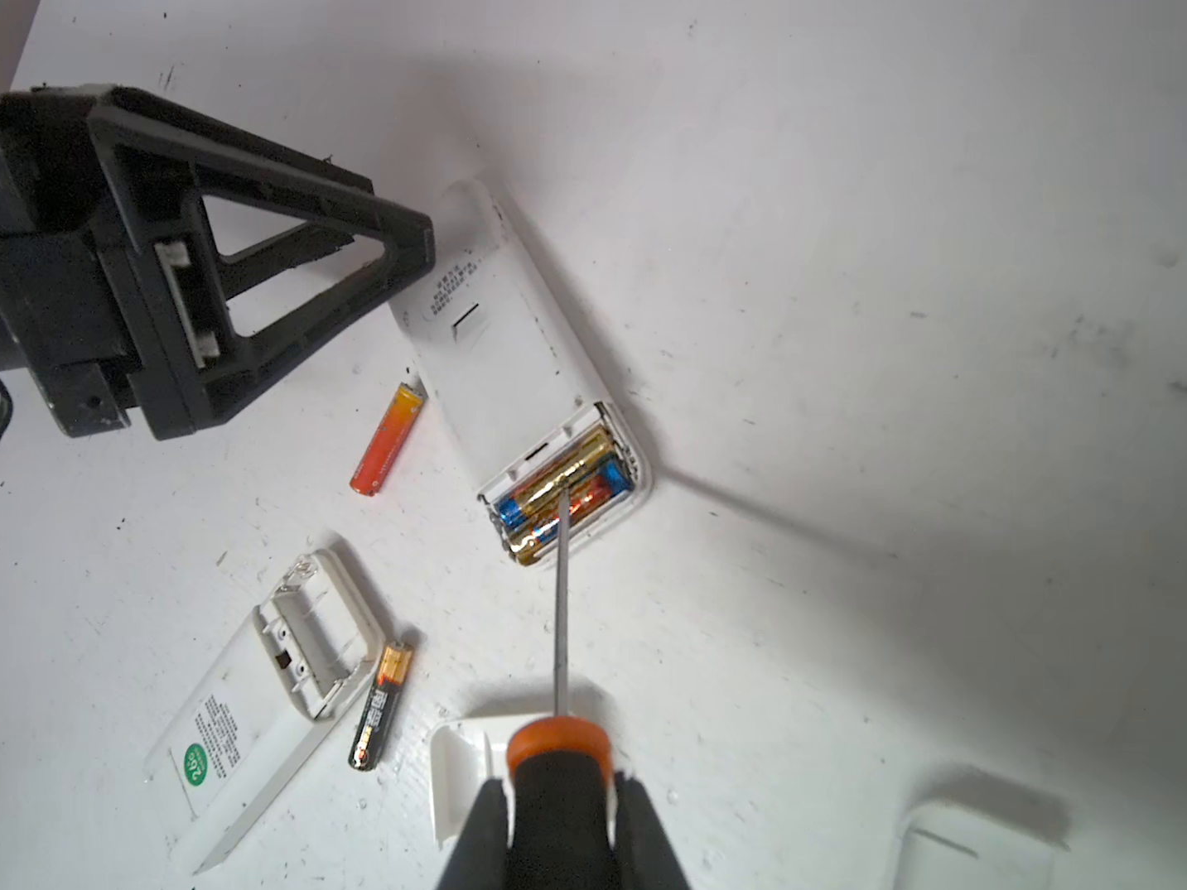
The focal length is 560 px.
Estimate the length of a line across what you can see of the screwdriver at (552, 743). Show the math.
Physical span ≈ 1.6 cm
Edges: (510, 741), (609, 747)
Span in pixels = sqrt((609 - 510)^2 + (747 - 741)^2) = 99 px
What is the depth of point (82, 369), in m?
0.132
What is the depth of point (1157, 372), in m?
0.126
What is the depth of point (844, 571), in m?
0.148
